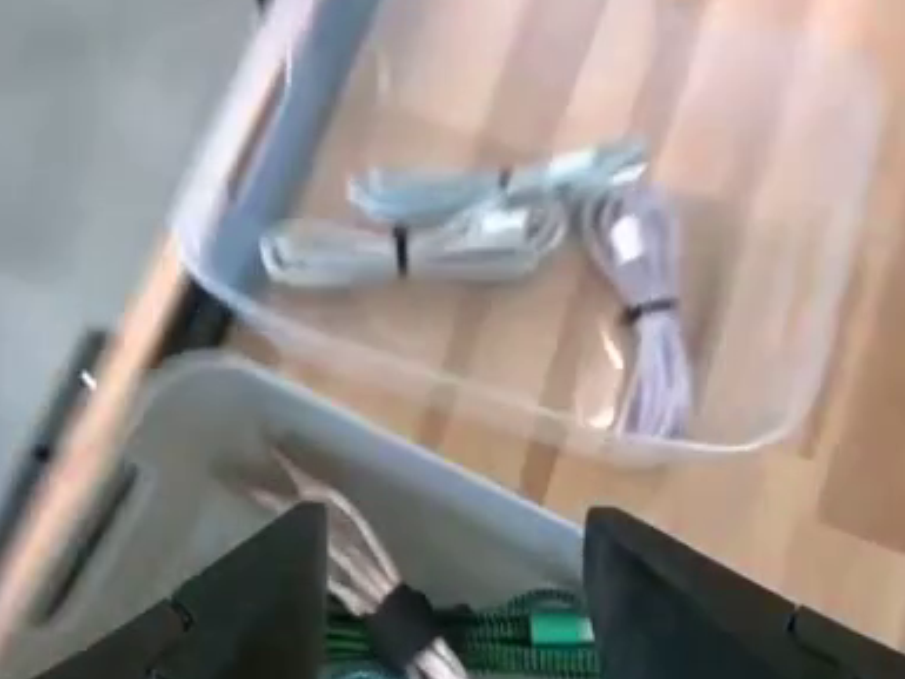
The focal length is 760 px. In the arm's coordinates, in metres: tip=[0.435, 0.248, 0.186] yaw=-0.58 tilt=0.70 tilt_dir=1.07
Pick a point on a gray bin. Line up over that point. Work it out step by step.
Gray bin: pixel (200, 414)
Spot straight below the gripper: (456, 632)
Offset right in the picture ≈ -0.074 m
Offset up in the picture ≈ 0.060 m
Picture right, in the arm's axes = (cos(yaw), sin(yaw)) = (cos(-0.58), sin(-0.58)) = (0.836, -0.548)
Picture up, in the arm's axes = (-sin(yaw), cos(yaw)) = (0.548, 0.836)
Move = offset right × picture right + offset up × picture up = -0.074 × (0.836, -0.548) + 0.060 × (0.548, 0.836) = (-0.029, 0.091) m
Target = tip + move = (0.435, 0.248) + (-0.029, 0.091) = (0.406, 0.339) m
Distance to move = √((-0.029)² + 0.091²) = 0.096 m
Lined up before moving (within 0.02 m)? 0.096 ≥ 0.02, so no
